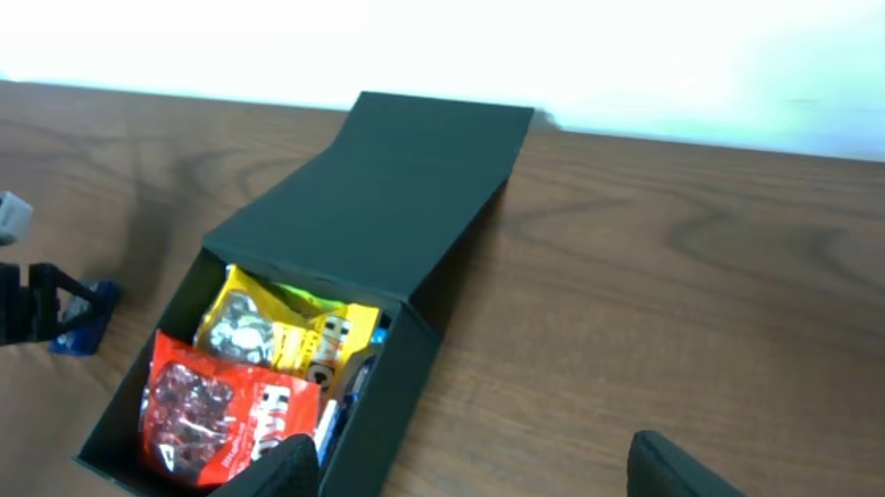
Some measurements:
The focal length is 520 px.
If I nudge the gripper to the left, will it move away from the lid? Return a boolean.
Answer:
false
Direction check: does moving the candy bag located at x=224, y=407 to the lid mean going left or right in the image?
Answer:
right
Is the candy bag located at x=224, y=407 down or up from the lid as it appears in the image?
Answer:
down
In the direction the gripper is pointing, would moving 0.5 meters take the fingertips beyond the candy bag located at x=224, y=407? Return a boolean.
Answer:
true
